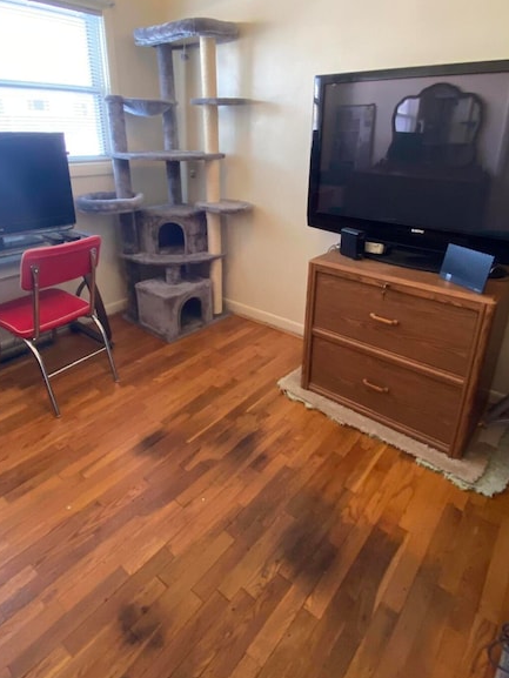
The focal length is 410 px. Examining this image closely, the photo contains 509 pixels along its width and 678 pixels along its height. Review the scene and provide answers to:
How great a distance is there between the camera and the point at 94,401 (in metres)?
2.20

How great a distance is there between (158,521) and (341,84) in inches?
78.7

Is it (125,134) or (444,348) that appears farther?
(125,134)

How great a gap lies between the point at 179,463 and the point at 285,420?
0.54 metres

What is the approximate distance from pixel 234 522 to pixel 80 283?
1.88m

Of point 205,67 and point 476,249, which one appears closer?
point 476,249

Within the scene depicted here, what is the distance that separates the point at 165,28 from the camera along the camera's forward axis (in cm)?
221

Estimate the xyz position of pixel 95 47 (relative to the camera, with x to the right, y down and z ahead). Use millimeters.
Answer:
(-1061, -1951, 2452)

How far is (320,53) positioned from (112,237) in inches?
72.1

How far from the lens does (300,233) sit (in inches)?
101

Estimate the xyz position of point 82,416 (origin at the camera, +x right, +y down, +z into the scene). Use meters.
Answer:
(-0.85, 0.36, 2.09)

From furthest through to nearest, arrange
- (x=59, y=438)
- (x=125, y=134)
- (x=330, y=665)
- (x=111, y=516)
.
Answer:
(x=125, y=134)
(x=59, y=438)
(x=111, y=516)
(x=330, y=665)

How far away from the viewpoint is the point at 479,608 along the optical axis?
4.50ft

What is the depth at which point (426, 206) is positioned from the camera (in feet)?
5.79

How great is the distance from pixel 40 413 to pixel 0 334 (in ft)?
2.56

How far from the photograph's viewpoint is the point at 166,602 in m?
1.37

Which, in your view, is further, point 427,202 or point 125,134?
point 125,134

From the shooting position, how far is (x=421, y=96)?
1607mm

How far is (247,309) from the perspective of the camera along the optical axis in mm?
3072

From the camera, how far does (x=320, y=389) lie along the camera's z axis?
2199 millimetres

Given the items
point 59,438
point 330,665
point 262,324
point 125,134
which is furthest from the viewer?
point 262,324

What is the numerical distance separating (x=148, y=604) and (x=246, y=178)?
2294mm

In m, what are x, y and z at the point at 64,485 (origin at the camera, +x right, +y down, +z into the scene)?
(-0.76, 0.56, 1.73)
